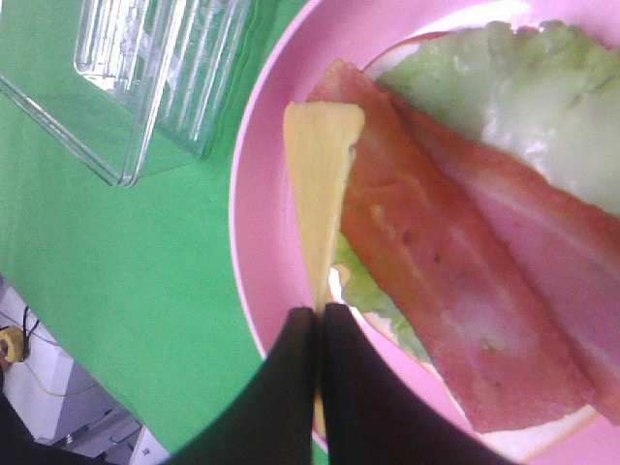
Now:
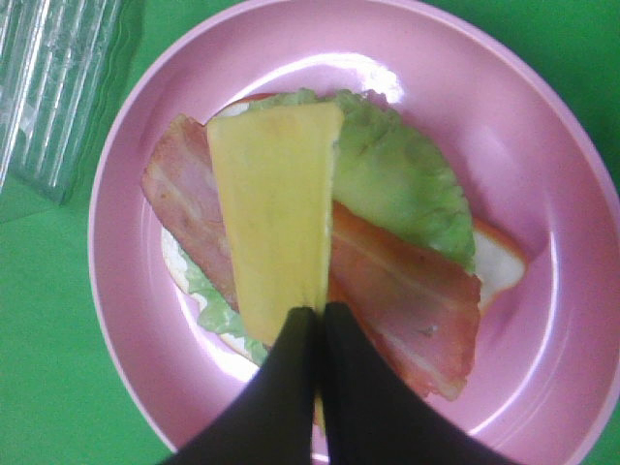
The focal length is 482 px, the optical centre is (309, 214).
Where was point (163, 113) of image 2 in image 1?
[313, 60]
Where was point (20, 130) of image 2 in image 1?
[166, 81]
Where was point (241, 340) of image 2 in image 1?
[387, 320]
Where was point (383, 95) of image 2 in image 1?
[603, 30]
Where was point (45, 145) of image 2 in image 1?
[187, 98]
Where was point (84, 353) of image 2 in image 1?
[218, 309]
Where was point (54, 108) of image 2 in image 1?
[198, 58]
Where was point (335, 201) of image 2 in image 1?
[527, 167]
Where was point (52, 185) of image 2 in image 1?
[193, 139]
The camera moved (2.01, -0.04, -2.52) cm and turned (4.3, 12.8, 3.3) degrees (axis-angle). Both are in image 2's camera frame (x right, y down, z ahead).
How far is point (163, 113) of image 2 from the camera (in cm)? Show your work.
Match in image 1: (313, 60)
Lens distortion: small
Corrected for the turn = (313, 60) rotated by (-4.3, -12.8, -3.3) degrees = (197, 99)
Shift in x = 197 - 163 = 34 px
Pixels from centre = 197 - 309 = -112 px
Depth = (focal length · move right - pixels from centre · move ahead) / shift = (482 · 2.01 - (-112) · (-2.52)) / 34 = (968.82 - 282.24) / 34 = 686.58 / 34 = 20.2 cm
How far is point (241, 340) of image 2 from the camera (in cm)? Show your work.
Match in image 1: (387, 320)
Lens distortion: small
Corrected for the turn = (387, 320) rotated by (-4.3, -12.8, -3.3) degrees = (286, 356)
Shift in x = 286 - 241 = 45 px
Pixels from centre = 286 - 309 = -23 px
Depth = (focal length · move right - pixels from centre · move ahead) / shift = (482 · 2.01 - (-23) · (-2.52)) / 45 = (968.82 - 57.96) / 45 = 910.86 / 45 = 20.2 cm
